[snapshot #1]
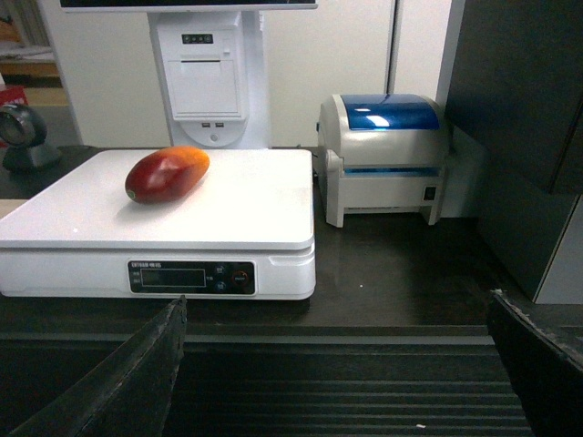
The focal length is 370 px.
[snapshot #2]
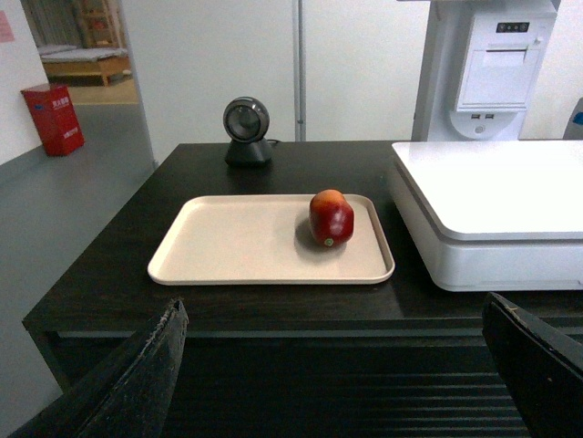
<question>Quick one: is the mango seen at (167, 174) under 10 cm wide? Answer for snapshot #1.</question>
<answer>Yes</answer>
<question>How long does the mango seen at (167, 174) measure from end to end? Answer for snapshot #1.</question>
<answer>10.5 cm, roughly.</answer>
